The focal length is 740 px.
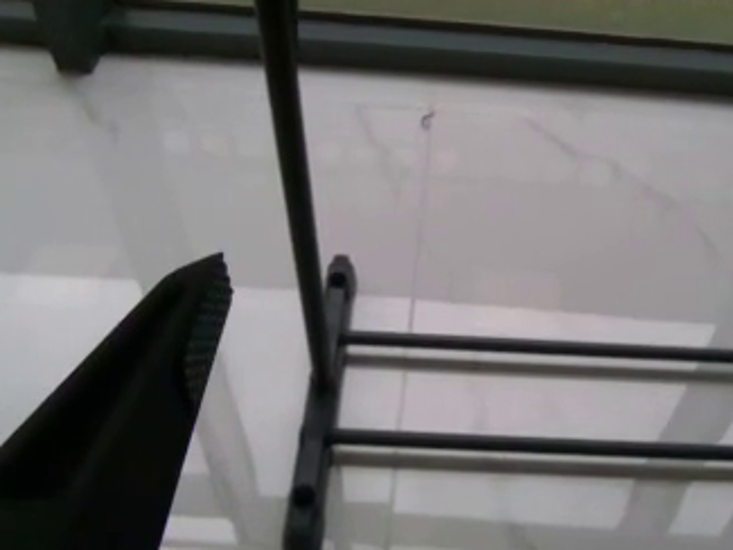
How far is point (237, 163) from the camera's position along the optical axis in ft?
3.986

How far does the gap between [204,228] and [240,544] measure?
0.494 metres

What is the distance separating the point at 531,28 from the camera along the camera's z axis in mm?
1372

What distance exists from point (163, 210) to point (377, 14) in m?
0.572

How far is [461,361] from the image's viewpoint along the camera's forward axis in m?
0.941

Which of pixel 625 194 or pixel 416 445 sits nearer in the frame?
pixel 416 445

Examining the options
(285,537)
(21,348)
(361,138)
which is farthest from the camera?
(361,138)

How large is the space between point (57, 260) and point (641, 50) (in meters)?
1.061

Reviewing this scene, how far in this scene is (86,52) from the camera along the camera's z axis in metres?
1.375

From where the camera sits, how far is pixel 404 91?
4.416 ft

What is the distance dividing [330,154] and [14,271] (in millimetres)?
496

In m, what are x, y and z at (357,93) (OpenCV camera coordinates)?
(-0.013, -0.328, 1.341)

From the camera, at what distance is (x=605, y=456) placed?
32.40 inches

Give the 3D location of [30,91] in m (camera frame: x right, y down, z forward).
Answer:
(-0.583, -0.321, 1.351)

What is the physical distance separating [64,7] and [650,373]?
3.695ft

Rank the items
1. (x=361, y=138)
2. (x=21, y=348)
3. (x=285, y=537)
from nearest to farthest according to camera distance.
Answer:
(x=285, y=537) < (x=21, y=348) < (x=361, y=138)

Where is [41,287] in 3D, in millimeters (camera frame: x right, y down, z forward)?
(-437, 18, 1043)

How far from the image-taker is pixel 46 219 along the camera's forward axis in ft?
3.717

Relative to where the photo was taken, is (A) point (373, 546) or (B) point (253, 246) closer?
(A) point (373, 546)

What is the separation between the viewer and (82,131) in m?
1.277

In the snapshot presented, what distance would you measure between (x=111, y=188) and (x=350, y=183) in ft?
1.205

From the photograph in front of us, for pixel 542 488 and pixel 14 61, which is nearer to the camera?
pixel 542 488

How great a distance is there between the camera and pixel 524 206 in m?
1.140
